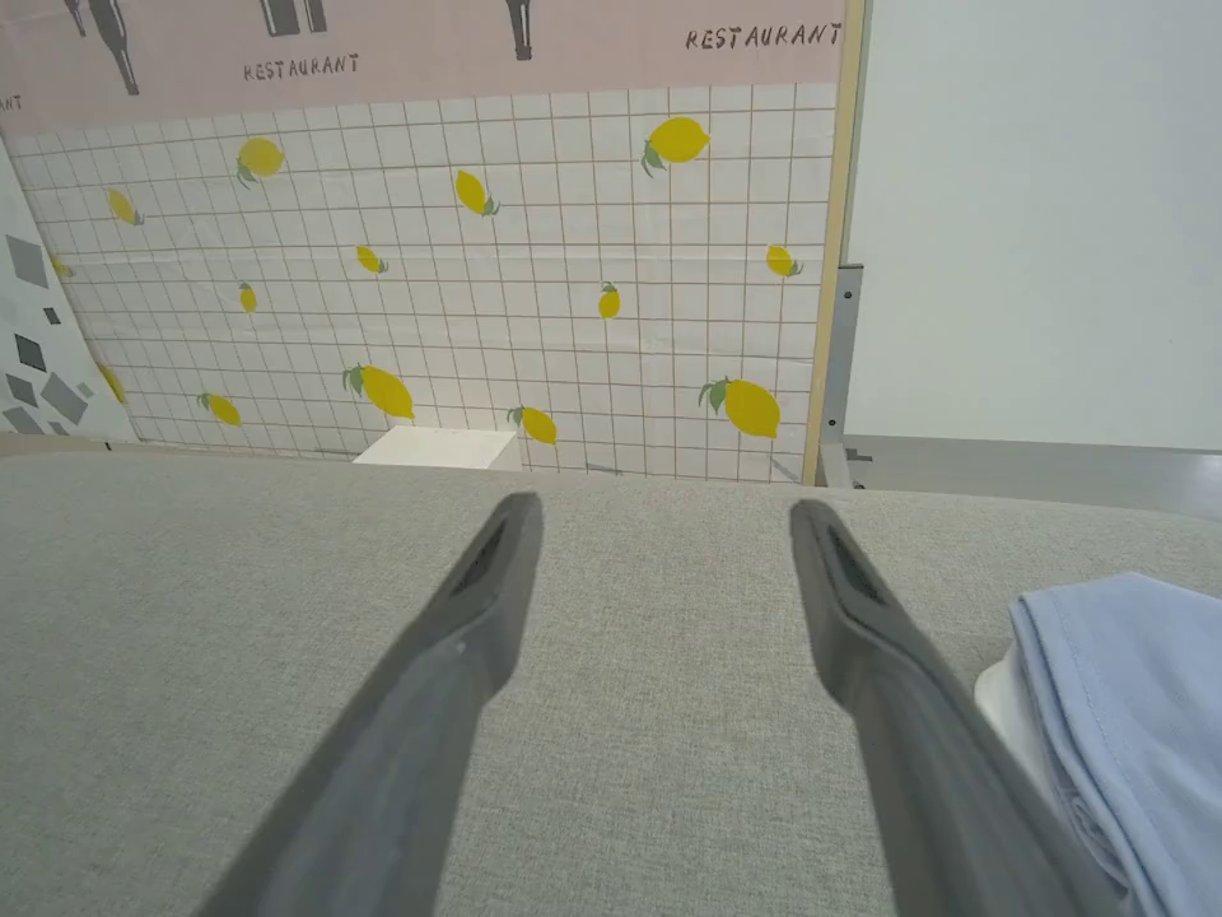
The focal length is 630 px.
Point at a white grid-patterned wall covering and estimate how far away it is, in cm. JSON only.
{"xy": [470, 320], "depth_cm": 95.3}
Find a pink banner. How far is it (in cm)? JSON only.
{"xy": [85, 61], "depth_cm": 86.4}
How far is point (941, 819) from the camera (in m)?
0.060
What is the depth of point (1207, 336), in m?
0.912
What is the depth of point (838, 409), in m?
1.048
